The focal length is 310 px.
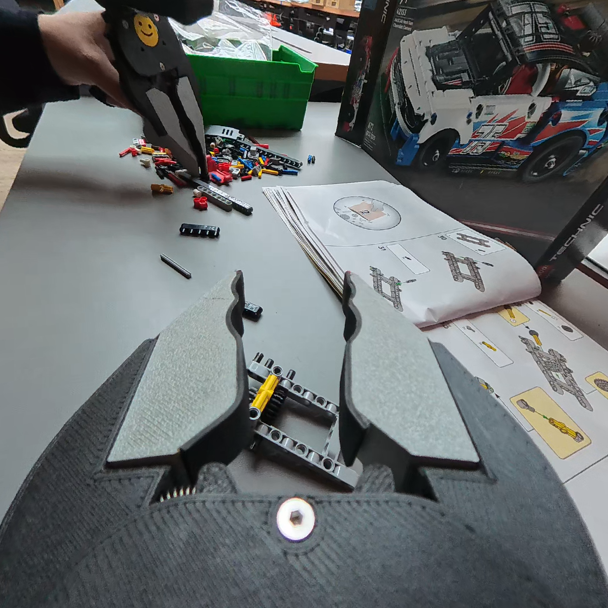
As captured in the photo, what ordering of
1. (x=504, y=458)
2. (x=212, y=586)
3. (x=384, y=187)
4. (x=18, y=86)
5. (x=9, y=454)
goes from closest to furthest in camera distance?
1. (x=212, y=586)
2. (x=504, y=458)
3. (x=9, y=454)
4. (x=18, y=86)
5. (x=384, y=187)

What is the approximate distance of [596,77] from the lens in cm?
25.2

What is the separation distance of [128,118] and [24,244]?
36.8 cm

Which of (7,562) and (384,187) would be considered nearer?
(7,562)

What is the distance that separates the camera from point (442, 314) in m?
0.266

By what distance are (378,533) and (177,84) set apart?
433 millimetres

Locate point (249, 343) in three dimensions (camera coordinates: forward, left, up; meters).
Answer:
(0.232, 0.041, -0.030)

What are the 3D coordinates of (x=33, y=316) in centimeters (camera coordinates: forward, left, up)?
(22.1, 19.7, -0.9)

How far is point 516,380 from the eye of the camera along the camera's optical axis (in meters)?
0.236

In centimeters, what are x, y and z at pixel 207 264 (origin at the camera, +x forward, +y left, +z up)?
(28.9, 9.1, 3.7)

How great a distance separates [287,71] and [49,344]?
1.745 ft

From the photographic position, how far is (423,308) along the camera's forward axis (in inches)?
10.52

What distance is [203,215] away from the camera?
1.137ft

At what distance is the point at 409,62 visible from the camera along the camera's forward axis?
1.422 ft

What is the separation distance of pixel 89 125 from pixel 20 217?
282 millimetres

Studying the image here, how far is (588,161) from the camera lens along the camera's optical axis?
263 mm

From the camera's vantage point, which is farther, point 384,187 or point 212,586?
point 384,187

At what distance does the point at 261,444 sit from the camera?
182 mm

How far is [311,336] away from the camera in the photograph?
0.245 meters

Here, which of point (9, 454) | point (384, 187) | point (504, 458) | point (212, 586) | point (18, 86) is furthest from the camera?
point (384, 187)

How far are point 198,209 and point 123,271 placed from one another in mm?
123

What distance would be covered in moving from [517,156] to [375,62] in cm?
30.9

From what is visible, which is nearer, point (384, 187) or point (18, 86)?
point (18, 86)
